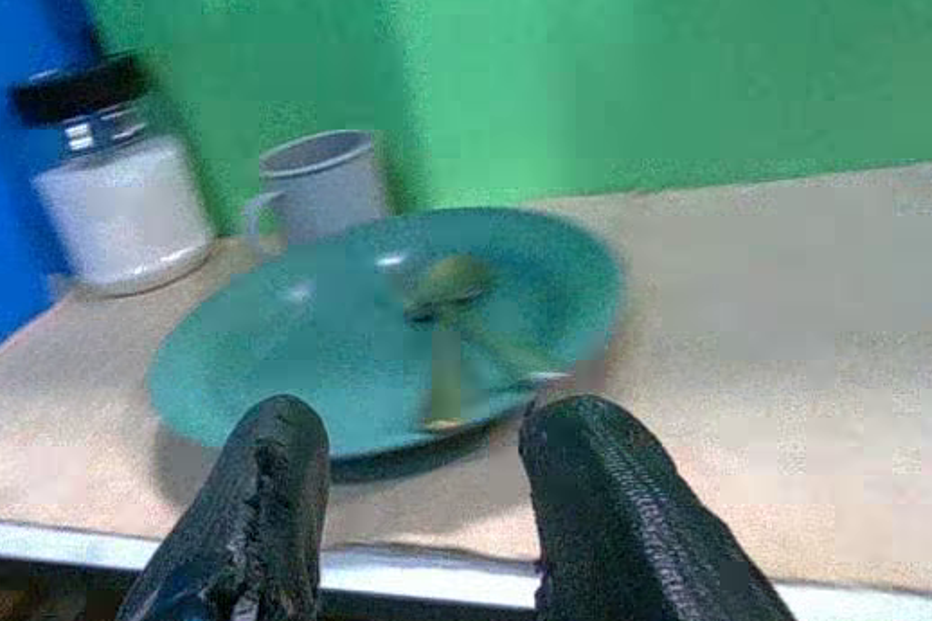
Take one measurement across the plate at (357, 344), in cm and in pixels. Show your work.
Physical size ≈ 22.3 cm
Edges: (155, 406), (617, 267)
Size in pixels = √((617 - 155)² + (406 - 267)²) = 482 px
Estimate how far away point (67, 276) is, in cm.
58.5
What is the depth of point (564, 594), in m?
0.08
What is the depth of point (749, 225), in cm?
41.7
